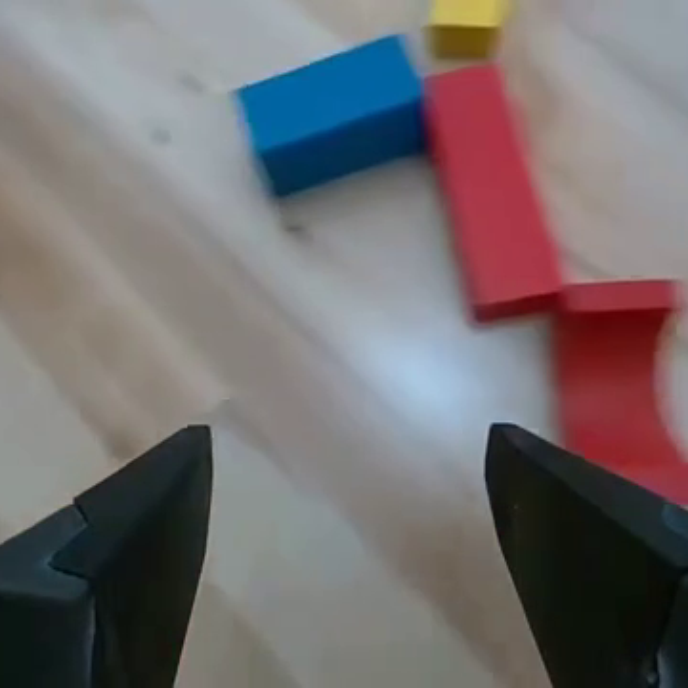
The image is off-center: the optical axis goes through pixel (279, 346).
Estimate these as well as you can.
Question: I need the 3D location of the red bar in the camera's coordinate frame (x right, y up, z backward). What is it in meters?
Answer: 0.066, 0.053, -0.202

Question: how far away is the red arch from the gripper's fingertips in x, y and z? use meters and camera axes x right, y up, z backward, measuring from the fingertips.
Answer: 0.084, 0.010, -0.068

